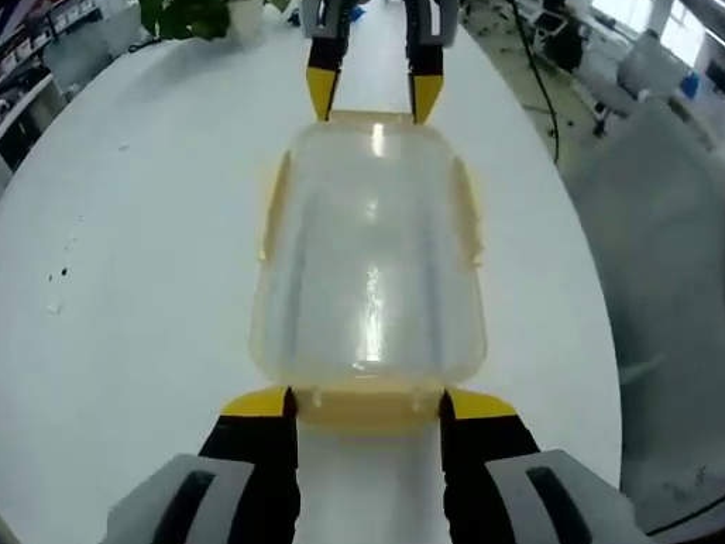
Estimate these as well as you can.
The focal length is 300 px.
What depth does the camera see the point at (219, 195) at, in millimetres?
268
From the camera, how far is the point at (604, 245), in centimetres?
27.5
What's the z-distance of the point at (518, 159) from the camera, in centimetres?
30.3
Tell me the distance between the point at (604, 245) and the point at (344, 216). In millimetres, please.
312
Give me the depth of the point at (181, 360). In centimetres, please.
19.5
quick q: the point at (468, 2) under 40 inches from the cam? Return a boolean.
false
